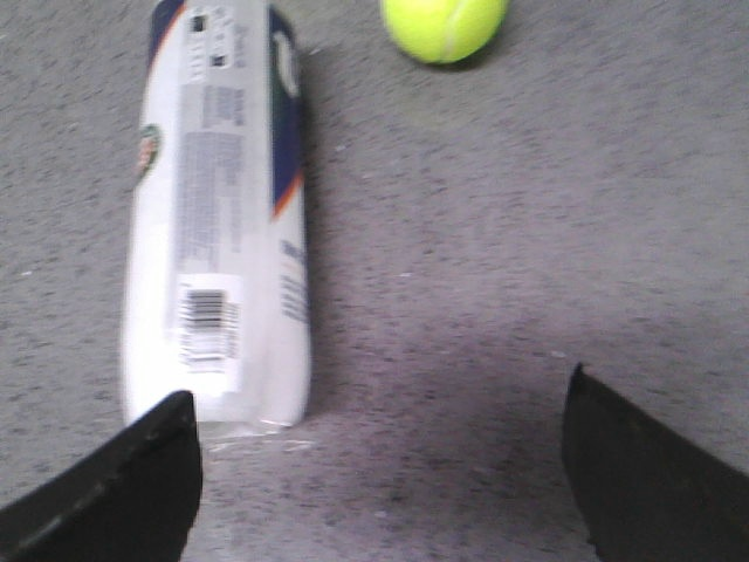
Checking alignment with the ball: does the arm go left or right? right
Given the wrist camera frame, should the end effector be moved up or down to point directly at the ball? up
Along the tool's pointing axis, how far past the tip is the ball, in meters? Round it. 0.23 metres
